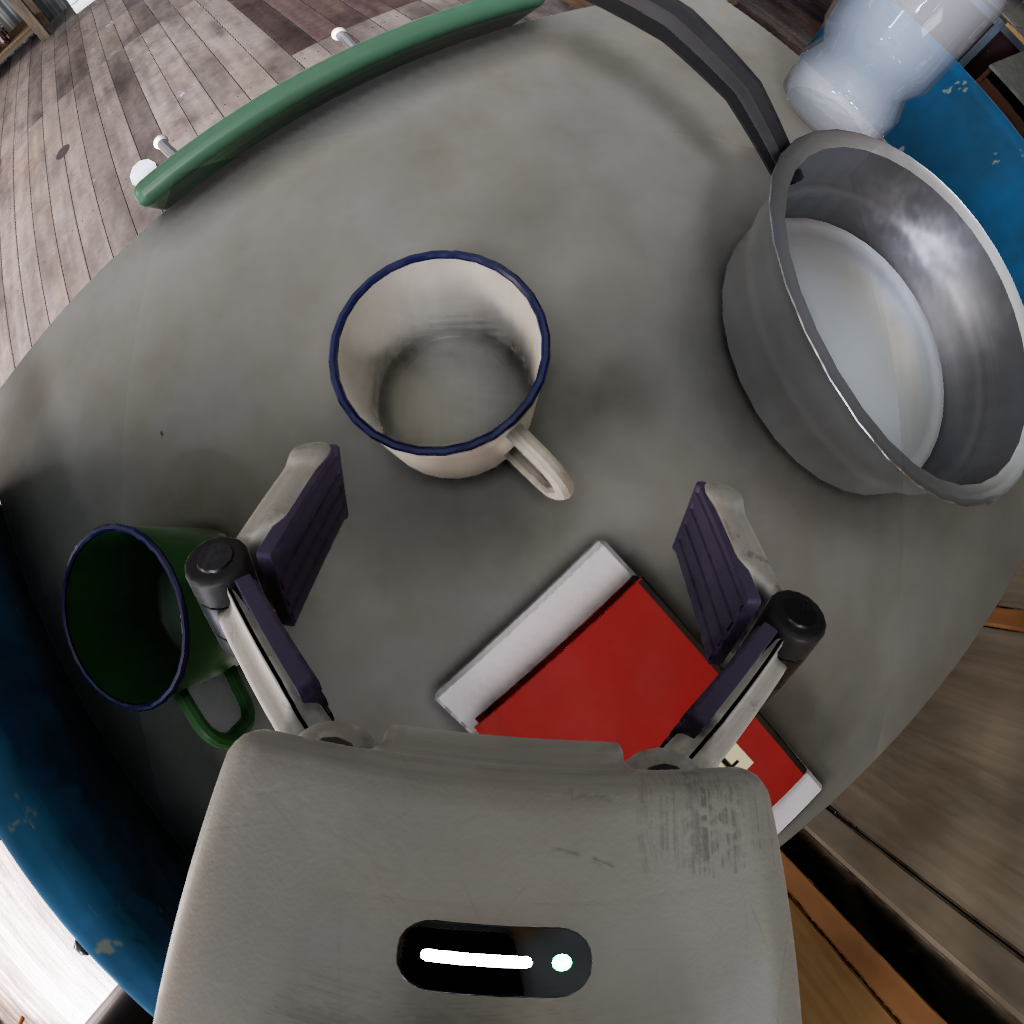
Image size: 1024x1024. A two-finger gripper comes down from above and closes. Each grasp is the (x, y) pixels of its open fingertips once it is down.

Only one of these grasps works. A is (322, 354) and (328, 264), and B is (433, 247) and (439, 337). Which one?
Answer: B

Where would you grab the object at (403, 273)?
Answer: [[465, 410], [476, 502]]

